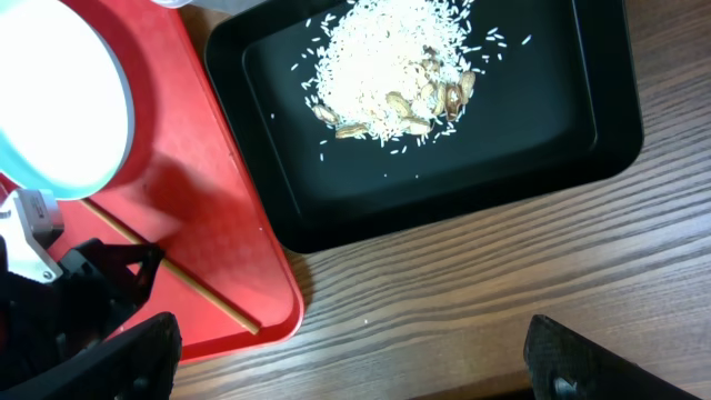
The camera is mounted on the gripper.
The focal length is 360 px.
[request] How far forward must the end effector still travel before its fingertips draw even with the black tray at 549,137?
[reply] The black tray at 549,137 is 19.7cm ahead.
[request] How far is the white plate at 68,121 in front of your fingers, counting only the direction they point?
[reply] That'd be 27.1cm.
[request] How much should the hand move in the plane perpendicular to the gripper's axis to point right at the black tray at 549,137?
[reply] Shift 14.9cm right and 0.1cm up.
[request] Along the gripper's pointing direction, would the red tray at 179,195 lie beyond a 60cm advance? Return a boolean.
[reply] false
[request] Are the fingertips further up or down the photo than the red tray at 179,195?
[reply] In the photo, the fingertips appear further down.
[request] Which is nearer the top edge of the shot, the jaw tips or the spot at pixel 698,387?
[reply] The jaw tips are closer to the top edge than the spot at pixel 698,387.
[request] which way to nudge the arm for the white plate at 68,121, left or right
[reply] I'd say left.
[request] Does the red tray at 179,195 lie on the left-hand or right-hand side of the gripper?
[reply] Easy: left.
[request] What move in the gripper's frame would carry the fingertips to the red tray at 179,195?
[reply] Move the gripper 16.8cm left, 6.9cm down and 24.4cm forward.
